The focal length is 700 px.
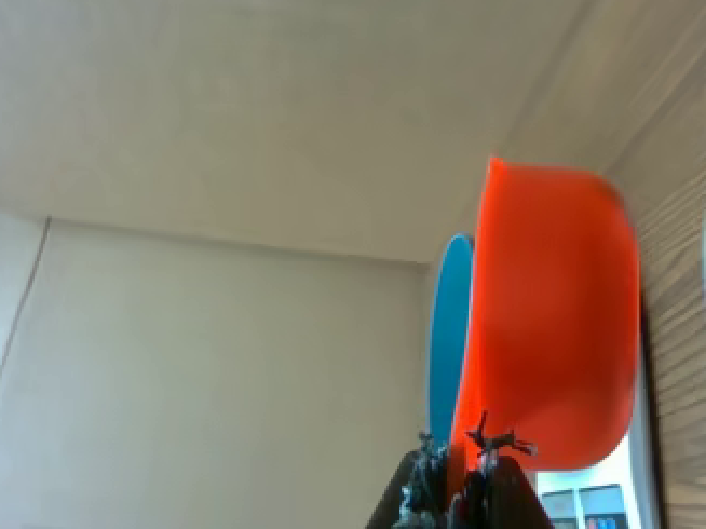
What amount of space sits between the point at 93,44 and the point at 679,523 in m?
0.63

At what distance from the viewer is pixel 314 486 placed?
47.30 inches

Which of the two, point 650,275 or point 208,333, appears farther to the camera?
point 208,333

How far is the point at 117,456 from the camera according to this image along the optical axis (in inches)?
47.16

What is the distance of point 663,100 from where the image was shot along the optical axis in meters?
0.39

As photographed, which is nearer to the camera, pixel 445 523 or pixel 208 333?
pixel 445 523

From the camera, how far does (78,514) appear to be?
117.6 cm

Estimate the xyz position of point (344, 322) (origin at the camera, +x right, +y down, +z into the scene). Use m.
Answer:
(-0.010, 0.102, 1.269)

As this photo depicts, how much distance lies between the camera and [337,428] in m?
1.23

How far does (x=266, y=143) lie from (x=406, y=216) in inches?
10.98

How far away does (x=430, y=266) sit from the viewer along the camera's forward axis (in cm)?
120.6

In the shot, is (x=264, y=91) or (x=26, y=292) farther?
(x=26, y=292)

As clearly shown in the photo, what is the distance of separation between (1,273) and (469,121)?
870mm

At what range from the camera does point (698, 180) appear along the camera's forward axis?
0.35 meters

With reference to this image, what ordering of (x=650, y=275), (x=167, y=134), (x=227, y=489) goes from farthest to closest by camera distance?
(x=227, y=489), (x=167, y=134), (x=650, y=275)

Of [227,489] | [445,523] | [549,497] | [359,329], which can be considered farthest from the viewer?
[359,329]

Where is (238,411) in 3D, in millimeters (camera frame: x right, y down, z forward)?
(-182, 241, 1223)

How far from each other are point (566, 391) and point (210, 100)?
0.71 meters

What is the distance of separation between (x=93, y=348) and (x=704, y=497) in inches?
42.70

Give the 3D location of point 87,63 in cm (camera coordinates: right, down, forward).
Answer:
(-25.4, -19.7, 72.9)

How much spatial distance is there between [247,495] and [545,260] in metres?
1.15

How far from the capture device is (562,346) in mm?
116

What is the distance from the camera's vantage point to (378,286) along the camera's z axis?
4.236 feet
